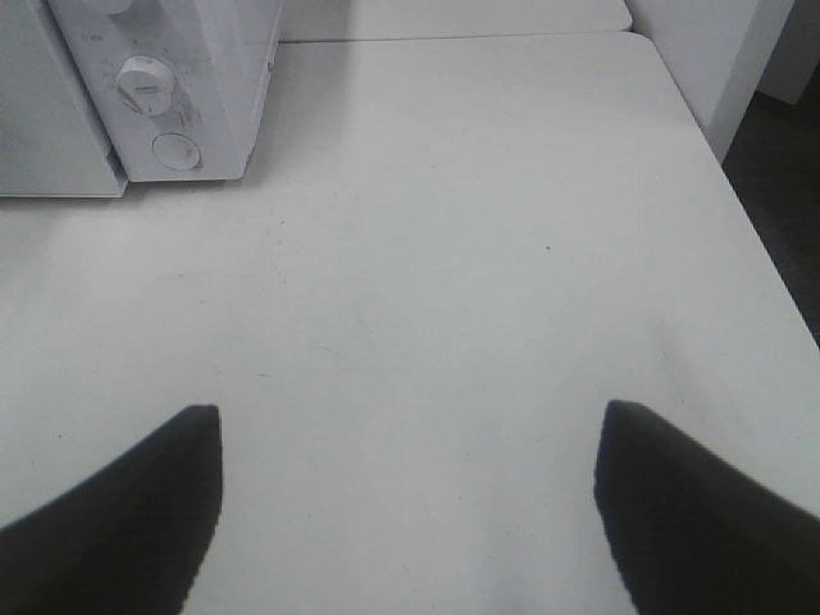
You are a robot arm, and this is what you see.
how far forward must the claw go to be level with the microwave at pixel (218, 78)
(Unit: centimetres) 37.8 cm
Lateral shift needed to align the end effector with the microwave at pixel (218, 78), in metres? Left by 0.127 m
